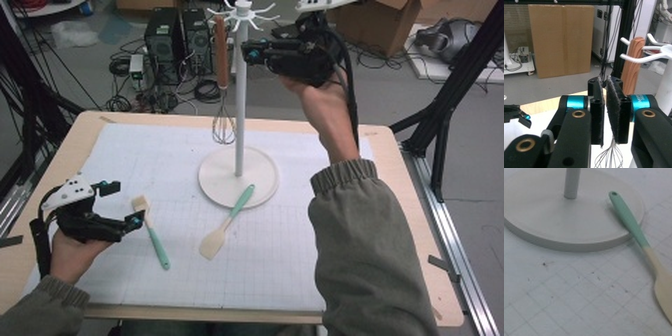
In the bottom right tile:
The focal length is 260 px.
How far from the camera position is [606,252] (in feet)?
1.011

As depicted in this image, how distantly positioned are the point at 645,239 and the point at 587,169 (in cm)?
18.8

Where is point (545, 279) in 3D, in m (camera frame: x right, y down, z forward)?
(-0.044, 0.027, 0.264)

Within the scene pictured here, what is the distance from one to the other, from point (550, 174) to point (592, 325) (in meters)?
0.263

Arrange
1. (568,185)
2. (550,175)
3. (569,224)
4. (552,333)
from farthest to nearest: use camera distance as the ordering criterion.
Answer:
(550,175), (568,185), (569,224), (552,333)

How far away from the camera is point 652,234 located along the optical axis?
348 millimetres

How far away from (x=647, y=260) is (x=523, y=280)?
142mm

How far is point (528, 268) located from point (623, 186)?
0.217 meters

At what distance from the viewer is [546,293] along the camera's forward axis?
0.825 ft

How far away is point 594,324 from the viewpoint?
0.236m

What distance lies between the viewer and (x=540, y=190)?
1.209ft

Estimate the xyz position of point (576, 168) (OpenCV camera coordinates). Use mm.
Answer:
(-15, -108, 332)

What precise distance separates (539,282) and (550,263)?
3.0 cm

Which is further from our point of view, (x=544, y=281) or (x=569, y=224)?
(x=569, y=224)

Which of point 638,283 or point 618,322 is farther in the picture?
point 638,283

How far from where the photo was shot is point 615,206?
34.4 cm

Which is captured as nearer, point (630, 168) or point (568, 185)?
point (568, 185)

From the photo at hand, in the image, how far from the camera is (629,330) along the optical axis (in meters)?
0.238

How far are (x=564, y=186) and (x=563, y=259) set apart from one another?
0.390ft

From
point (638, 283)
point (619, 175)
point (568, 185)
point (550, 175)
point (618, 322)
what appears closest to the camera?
point (618, 322)

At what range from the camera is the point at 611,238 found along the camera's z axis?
12.26 inches

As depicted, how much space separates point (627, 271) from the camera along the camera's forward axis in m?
0.291

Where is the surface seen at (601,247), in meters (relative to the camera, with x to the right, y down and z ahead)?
(0.015, -0.005, 0.307)
